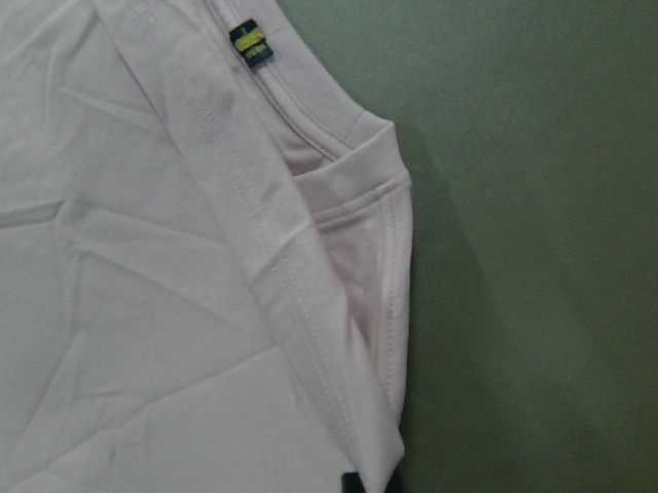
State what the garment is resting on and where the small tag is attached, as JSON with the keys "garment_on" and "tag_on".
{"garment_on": "green surface", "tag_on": "inside of the garment's neckband"}

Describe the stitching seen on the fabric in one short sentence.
Lines of small, pale stitches run along the bands and seams of the fabric.

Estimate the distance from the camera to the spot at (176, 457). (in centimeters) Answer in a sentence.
It's 19.6 cm away.

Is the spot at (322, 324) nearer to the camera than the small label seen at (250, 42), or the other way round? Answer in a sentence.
The spot at (322, 324) is nearer the lens.

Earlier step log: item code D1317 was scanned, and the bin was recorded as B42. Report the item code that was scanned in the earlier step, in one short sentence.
The scanned item code was D1317.

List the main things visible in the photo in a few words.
Pale garment, small dark-and-yellow tag, green surface, black tips at the bottom edge

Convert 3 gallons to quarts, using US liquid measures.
12 quarts

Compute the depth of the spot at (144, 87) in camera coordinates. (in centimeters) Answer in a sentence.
The depth is 19.5 cm.

